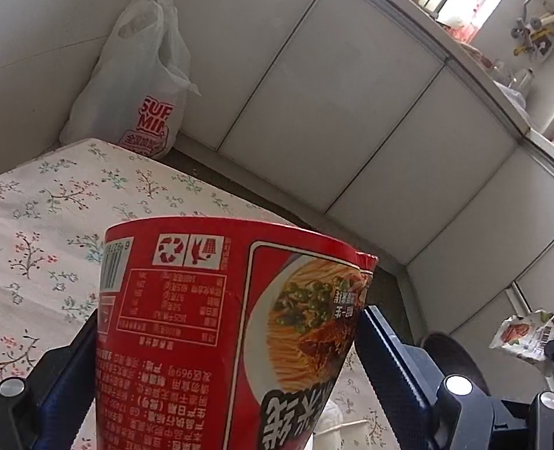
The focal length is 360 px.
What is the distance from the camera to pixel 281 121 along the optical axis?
101.1cm

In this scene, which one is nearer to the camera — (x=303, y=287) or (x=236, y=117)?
(x=303, y=287)

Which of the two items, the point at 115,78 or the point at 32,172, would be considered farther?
the point at 115,78

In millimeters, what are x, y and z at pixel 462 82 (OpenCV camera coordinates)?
(571, -420, 916)

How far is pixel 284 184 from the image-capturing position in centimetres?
113.6

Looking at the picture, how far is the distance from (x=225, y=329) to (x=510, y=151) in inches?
50.72

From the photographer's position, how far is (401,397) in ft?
0.259

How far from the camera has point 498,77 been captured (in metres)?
1.267

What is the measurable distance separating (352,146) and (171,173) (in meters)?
0.664

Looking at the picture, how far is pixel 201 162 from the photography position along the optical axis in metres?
1.104

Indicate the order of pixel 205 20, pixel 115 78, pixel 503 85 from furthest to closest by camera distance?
pixel 503 85
pixel 205 20
pixel 115 78

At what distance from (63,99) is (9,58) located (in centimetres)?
30.0

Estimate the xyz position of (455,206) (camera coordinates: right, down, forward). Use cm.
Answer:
(63.5, -6.3, 115.6)

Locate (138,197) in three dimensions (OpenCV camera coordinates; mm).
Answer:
(-183, -37, 452)

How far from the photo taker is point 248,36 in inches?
34.15

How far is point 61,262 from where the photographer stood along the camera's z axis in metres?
0.311

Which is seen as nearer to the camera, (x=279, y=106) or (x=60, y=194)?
(x=60, y=194)

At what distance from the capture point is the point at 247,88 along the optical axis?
95.4 cm

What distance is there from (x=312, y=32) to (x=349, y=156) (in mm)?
388

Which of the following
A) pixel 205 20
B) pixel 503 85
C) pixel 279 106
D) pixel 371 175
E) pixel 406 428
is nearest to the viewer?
pixel 406 428

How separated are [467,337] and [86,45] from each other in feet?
4.052

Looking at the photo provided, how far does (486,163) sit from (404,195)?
12.68 inches

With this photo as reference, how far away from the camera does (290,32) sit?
86.2 cm
